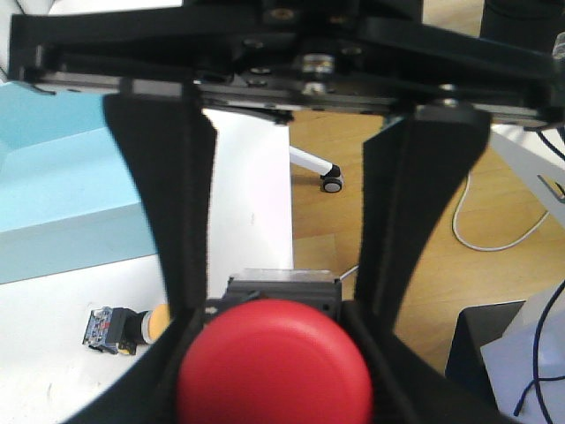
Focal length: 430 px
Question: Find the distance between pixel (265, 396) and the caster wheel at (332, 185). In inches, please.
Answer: 54.0 inches.

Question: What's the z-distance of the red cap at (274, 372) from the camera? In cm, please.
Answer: 7.8 centimeters.

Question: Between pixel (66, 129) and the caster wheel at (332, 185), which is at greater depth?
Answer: The caster wheel at (332, 185).

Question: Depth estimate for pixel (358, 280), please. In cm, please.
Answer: 13.7 centimeters.

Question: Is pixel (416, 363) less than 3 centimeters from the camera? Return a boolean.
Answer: False

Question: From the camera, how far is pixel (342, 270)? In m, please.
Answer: 1.291 meters.

